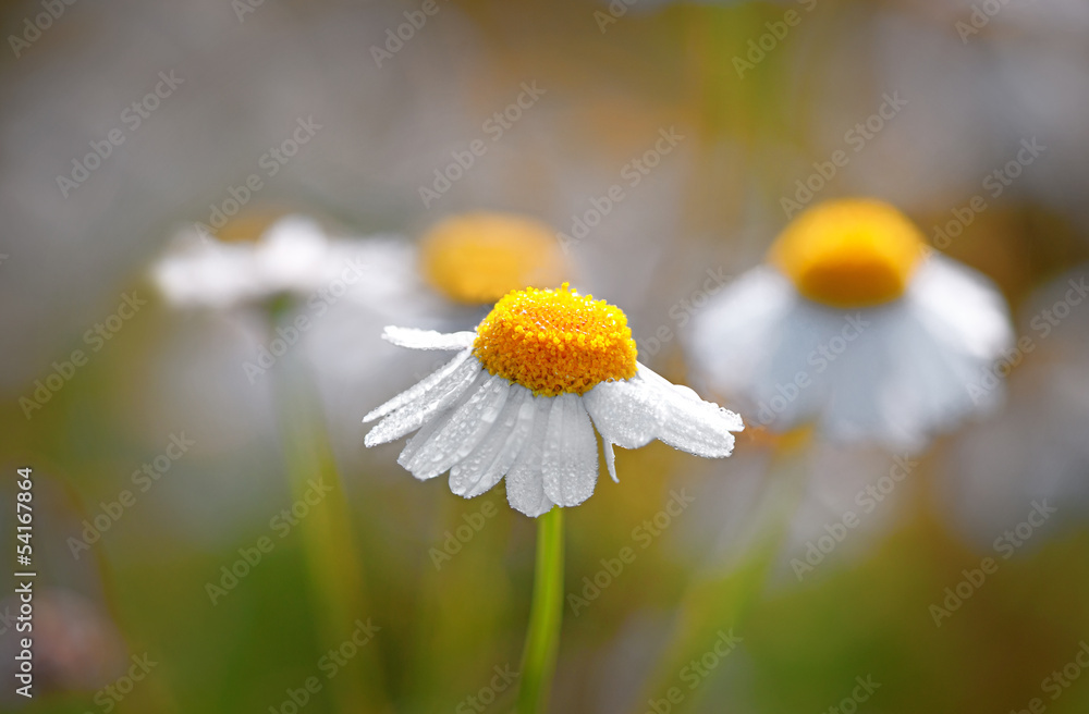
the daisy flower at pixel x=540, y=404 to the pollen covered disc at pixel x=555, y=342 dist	0.004m
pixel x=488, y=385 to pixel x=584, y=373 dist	0.006m
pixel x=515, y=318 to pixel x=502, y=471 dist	0.009m
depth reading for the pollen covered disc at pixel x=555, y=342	0.068m
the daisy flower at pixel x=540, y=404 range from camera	0.068m
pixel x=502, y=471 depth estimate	0.065m
